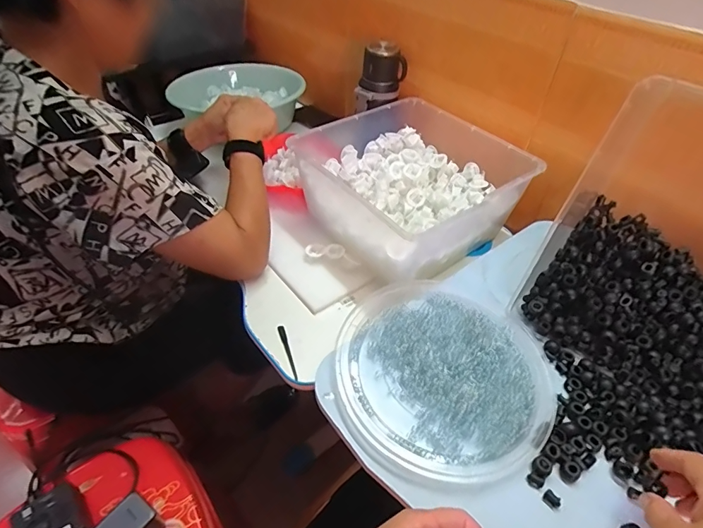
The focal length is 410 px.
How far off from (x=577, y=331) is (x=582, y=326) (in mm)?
11

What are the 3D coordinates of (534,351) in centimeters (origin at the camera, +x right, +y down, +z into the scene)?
(21.7, 10.4, 49.2)

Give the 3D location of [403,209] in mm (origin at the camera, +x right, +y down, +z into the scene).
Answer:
(94, -99, 749)

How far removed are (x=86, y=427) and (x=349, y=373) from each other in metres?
0.524

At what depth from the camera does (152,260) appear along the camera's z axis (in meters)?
0.627

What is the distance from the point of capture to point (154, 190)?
1.642 feet

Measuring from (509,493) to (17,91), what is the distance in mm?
670

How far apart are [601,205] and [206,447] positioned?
3.128 ft

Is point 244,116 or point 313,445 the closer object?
point 244,116

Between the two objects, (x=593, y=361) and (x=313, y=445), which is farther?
(x=313, y=445)

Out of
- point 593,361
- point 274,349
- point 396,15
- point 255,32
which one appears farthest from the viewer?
point 255,32

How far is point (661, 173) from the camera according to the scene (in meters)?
0.524

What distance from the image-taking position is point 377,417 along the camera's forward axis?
425 millimetres

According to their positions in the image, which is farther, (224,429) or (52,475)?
(224,429)

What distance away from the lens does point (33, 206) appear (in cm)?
47.3

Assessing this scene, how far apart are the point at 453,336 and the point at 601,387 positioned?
0.168m

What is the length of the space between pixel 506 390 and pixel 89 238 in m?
0.517

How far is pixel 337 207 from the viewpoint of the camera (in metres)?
0.664

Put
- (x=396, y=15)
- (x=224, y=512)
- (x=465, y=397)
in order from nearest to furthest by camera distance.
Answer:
(x=465, y=397)
(x=396, y=15)
(x=224, y=512)

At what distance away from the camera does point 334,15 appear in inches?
34.86

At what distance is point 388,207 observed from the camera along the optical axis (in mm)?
743

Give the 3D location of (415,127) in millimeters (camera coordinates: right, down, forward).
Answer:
(122, -261, 792)

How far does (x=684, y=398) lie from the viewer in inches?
17.61
